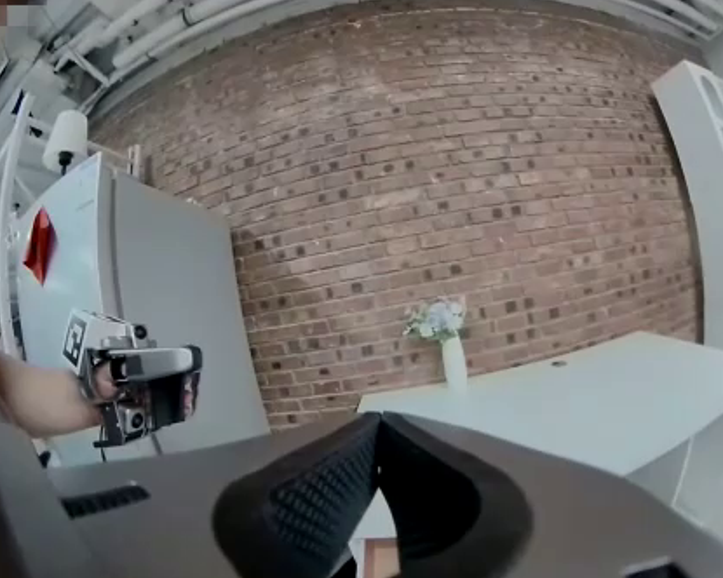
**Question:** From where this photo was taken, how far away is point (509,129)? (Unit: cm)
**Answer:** 86.7 cm.

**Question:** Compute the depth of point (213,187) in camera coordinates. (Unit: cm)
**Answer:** 102.5 cm.

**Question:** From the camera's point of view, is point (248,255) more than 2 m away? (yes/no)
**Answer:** No.

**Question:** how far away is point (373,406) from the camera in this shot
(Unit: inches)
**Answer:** 33.8 in.

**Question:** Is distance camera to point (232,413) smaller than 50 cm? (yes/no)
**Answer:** No.

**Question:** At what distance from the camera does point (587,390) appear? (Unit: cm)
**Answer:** 58.4 cm.

